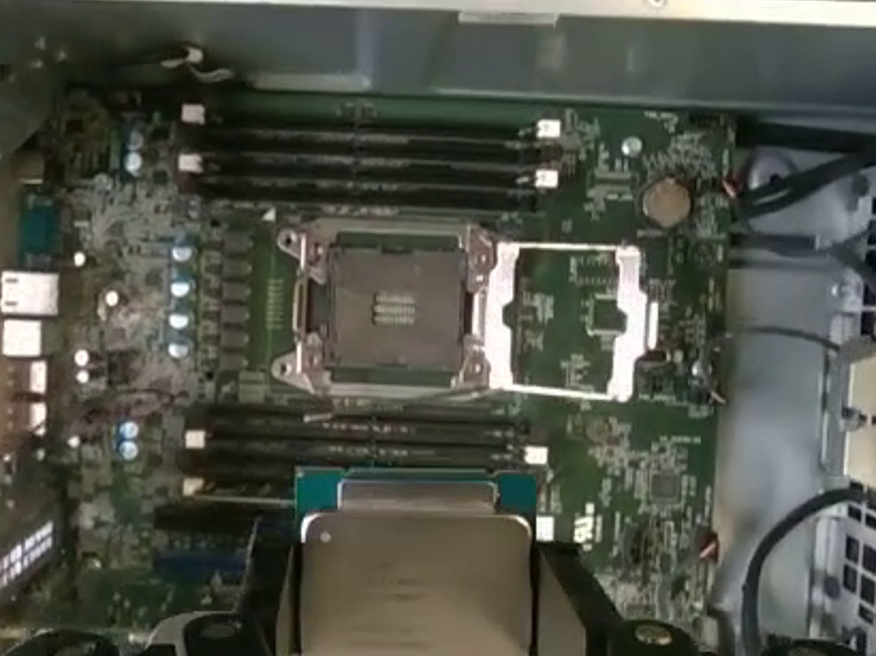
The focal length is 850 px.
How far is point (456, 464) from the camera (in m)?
0.365
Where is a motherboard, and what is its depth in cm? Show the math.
Position in the image: (383, 293)
Edges: (50, 360), (719, 390)
Apparent span = sqrt((719 - 50)**2 + (390 - 360)**2) = 670 px
Actual span ~ 29.0 cm
Distance = focal length * actual span / apparent span = 850 * 29.0 / 670 = 36.8 cm
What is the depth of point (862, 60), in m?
0.280
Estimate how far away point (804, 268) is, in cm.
38.1
